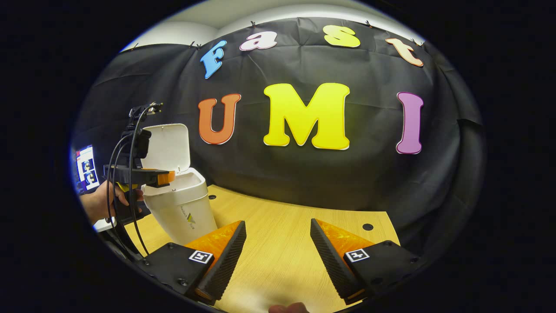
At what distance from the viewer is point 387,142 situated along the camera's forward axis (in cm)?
41.1

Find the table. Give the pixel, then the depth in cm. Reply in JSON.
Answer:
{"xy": [278, 243], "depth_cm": 41.2}

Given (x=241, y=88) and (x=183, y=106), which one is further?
(x=183, y=106)

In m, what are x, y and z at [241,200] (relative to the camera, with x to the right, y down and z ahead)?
(-0.200, 0.239, 0.695)

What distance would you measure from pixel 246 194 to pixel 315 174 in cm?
41.2

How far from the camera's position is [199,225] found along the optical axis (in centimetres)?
31.6

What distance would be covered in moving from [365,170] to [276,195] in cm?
44.2

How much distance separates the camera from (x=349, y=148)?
47.9 centimetres

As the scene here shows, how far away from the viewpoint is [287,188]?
640 mm

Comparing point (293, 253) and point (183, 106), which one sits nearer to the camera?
point (293, 253)

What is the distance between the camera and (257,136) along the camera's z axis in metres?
0.60

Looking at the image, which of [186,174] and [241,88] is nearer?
[186,174]

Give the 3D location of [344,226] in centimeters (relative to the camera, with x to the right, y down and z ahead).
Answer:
(27.8, 31.8, 48.2)

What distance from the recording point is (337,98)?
1.470 feet

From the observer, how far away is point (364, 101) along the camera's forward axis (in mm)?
410

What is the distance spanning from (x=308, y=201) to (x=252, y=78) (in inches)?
28.91

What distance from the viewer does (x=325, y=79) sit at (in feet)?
1.47

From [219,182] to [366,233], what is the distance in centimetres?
84.1
